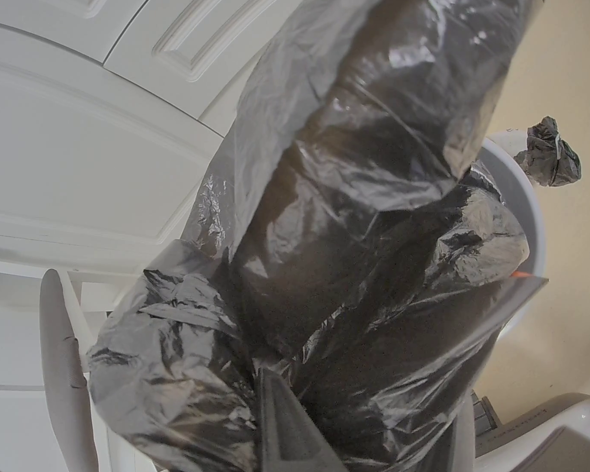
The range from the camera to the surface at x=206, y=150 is 42.7 cm.
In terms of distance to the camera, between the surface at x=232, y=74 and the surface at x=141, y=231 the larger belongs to the surface at x=141, y=231.
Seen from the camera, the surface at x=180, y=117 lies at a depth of 33.5 cm.
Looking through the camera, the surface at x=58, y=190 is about 26.5 cm away.
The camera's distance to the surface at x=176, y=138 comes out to 36.4 cm.
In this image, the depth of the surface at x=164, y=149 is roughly 36.4 cm.
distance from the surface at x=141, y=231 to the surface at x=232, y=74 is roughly 42.4 cm
